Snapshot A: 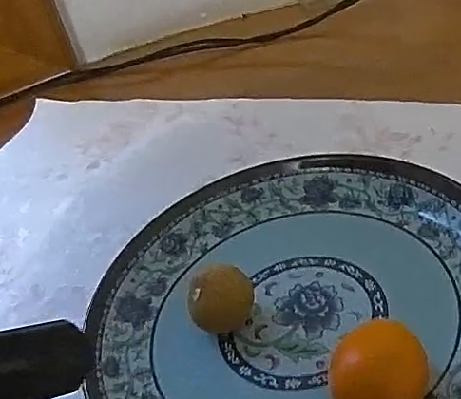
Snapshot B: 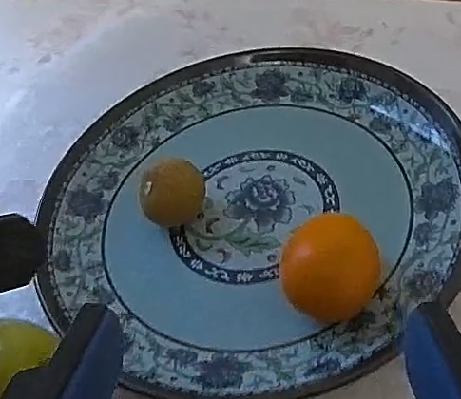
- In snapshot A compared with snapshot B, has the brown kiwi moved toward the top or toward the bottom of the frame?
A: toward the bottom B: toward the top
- A: toward the bottom
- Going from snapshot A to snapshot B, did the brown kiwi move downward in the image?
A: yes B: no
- B: no
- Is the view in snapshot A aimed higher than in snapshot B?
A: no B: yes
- B: yes
